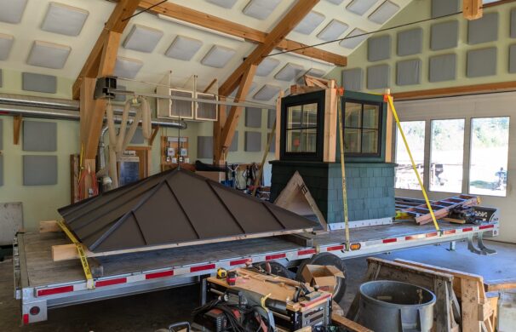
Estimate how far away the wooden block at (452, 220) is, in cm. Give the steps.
Edges: (442, 219), (465, 222)
Physical size ≈ 38.2 cm
Size in the image = √((465 − 442)² + (222 − 219)²) = 23 px
Focal length ≈ 380 px
Depth = focal length × physical size / size in the image = 380 × 38.2 / 23 = 631.1 cm
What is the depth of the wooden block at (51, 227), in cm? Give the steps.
Edges: (39, 228), (60, 227)
Physical size ≈ 26.3 cm
Size in the image = √((60 − 39)² + (228 − 227)²) = 21 px
Depth = focal length × physical size / size in the image = 380 × 26.3 / 21 = 475.9 cm
